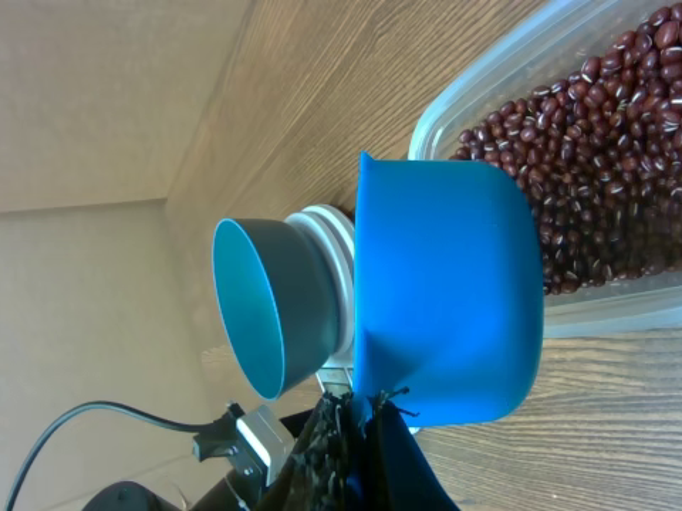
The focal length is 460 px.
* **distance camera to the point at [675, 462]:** 215 millimeters
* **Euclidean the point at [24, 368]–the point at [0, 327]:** 95 millimeters
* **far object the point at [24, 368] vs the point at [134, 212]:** the point at [134, 212]
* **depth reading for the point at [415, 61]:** 319 millimeters
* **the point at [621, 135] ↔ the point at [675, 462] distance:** 162 millimeters
